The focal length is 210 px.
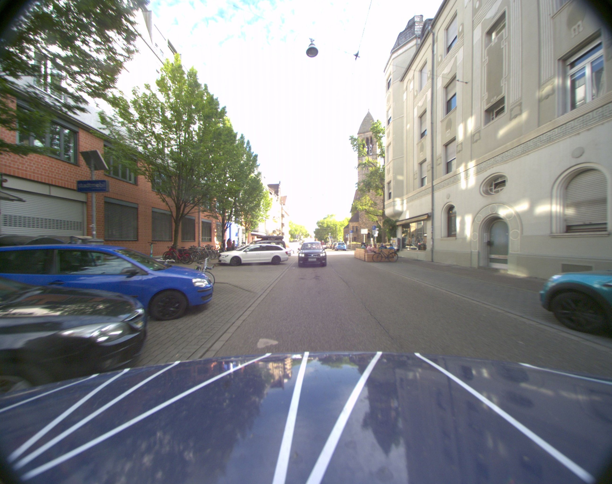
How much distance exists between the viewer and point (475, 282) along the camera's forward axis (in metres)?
8.32

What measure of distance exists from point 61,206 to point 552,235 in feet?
67.0

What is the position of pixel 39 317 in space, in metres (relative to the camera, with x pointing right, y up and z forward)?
(-2.79, -0.76, 2.24)

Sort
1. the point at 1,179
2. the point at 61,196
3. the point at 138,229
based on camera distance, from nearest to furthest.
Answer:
the point at 1,179 → the point at 61,196 → the point at 138,229

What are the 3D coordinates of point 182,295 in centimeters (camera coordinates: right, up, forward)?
(-246, -100, 424)

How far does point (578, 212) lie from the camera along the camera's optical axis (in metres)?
6.81

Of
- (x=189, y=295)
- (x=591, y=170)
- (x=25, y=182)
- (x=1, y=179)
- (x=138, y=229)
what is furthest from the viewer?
(x=138, y=229)

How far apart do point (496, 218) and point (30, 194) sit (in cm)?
2015

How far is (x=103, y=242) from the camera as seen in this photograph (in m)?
12.2

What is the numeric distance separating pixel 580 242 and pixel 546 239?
97 centimetres

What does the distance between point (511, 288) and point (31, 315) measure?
10845 mm

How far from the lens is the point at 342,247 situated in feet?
121

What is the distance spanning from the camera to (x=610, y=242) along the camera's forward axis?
5838 mm

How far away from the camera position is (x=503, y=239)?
9546 millimetres

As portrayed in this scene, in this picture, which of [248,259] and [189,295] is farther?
[248,259]

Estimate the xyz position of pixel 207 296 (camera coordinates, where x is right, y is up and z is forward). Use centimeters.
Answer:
(-218, -114, 471)

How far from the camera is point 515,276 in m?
8.57

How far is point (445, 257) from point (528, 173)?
235 inches

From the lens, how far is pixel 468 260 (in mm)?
11131

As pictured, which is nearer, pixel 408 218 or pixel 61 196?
pixel 61 196

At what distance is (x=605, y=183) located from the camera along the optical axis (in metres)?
6.17

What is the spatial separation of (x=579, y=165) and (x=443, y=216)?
697 cm

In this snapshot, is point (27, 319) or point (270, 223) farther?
point (270, 223)
